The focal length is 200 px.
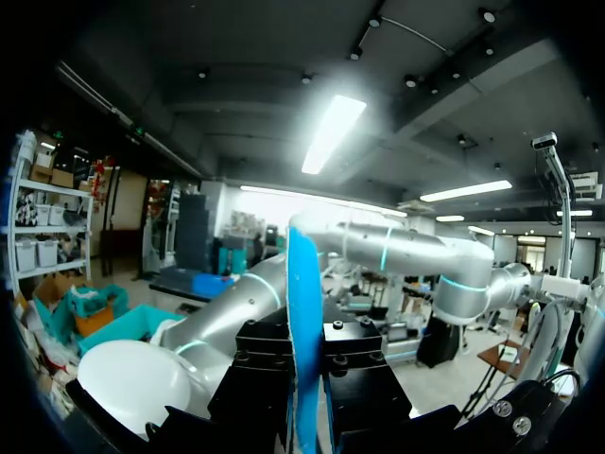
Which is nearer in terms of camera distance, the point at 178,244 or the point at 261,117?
the point at 178,244

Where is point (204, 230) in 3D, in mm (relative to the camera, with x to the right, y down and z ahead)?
(-949, -19, 1665)

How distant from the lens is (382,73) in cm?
153.1

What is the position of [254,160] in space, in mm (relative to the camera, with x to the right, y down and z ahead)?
(-1281, -1731, 4478)

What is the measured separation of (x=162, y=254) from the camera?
3.47 m

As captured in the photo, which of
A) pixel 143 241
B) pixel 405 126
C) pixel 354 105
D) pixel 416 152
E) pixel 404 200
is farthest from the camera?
pixel 404 200

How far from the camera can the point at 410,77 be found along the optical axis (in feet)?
4.63

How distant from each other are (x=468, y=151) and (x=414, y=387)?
349.3cm

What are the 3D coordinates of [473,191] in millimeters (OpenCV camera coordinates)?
(2969, -734, 2636)

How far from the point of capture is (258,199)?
4.99 metres

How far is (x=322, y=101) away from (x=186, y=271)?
8.279ft

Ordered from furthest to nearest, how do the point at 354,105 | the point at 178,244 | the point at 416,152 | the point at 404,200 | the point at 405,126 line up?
1. the point at 404,200
2. the point at 416,152
3. the point at 405,126
4. the point at 178,244
5. the point at 354,105

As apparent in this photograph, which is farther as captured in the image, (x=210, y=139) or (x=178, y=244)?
(x=210, y=139)

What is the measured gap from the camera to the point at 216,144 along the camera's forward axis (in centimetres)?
381.2

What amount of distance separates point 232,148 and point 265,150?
0.81 meters

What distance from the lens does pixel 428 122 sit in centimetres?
172.5

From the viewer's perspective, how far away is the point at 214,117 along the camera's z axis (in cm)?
276.0

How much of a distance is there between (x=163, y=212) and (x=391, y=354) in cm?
473.2

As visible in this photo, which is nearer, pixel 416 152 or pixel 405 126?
pixel 405 126

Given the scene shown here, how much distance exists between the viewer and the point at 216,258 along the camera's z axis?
1.92 m

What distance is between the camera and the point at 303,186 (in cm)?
492.2

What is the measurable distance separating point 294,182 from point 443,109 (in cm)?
390.8

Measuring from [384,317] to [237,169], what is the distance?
4.66 metres
